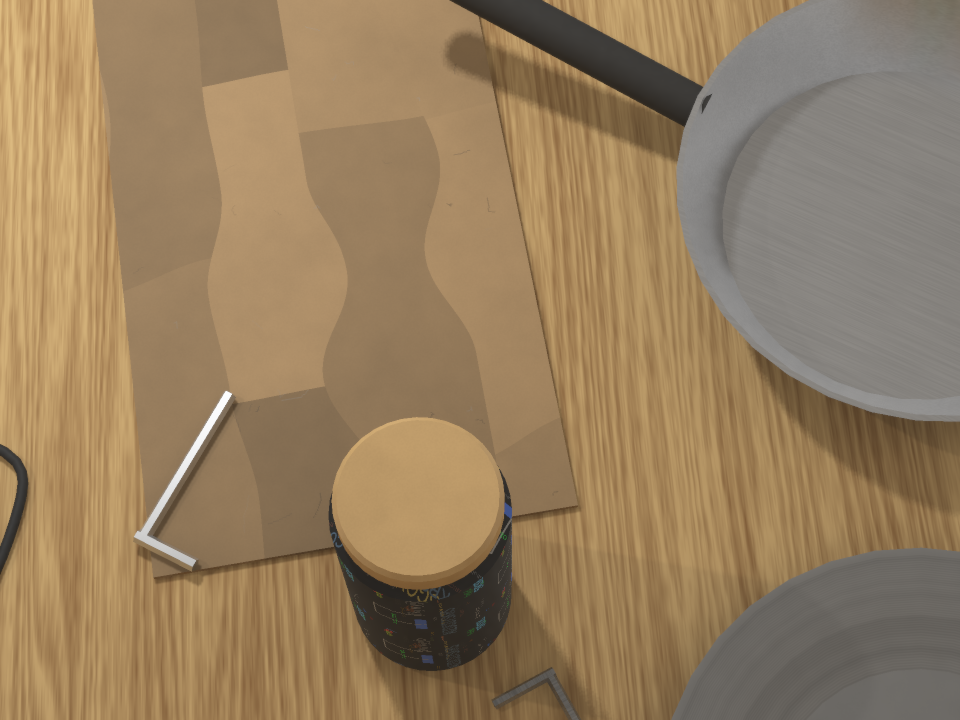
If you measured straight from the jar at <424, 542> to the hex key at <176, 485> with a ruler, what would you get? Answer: 8.0 inches
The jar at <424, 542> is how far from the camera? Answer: 27.4 inches
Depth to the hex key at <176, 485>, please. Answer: 33.7 inches
